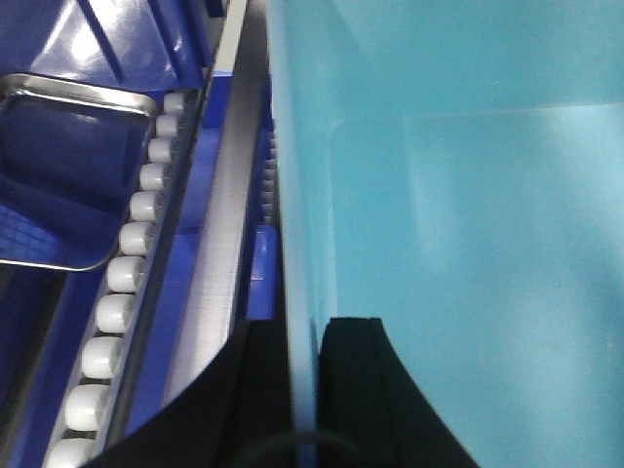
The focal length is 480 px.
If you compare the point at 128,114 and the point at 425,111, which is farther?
the point at 128,114

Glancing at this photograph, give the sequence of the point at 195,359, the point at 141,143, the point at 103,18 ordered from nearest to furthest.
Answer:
the point at 195,359, the point at 103,18, the point at 141,143

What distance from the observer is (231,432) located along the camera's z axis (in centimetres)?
7.4

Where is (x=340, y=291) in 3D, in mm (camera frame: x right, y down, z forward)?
(17, 33, 204)

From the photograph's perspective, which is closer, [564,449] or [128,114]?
[564,449]

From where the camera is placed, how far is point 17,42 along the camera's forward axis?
0.477 meters

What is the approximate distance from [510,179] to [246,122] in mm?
290

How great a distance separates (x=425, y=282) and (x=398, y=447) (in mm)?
134

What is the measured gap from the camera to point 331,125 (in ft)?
0.743

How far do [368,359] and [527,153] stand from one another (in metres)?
0.154

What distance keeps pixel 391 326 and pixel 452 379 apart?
3.2cm

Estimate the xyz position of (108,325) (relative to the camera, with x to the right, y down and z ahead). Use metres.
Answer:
(-0.144, 0.085, 0.367)

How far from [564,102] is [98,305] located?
335mm

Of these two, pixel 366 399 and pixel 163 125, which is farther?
pixel 163 125

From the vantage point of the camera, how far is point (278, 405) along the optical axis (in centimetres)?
8.2

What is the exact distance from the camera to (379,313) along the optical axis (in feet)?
0.661

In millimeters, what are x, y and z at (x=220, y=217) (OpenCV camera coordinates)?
(-63, 4, 385)

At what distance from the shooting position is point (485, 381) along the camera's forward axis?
197 mm

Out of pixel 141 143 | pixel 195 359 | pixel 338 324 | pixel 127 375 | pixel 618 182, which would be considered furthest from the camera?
pixel 141 143

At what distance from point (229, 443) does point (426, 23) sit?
0.609ft

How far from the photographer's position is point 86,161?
19.06 inches

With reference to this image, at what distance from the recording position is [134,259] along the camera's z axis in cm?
39.8

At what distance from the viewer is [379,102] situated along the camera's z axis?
21.9 centimetres
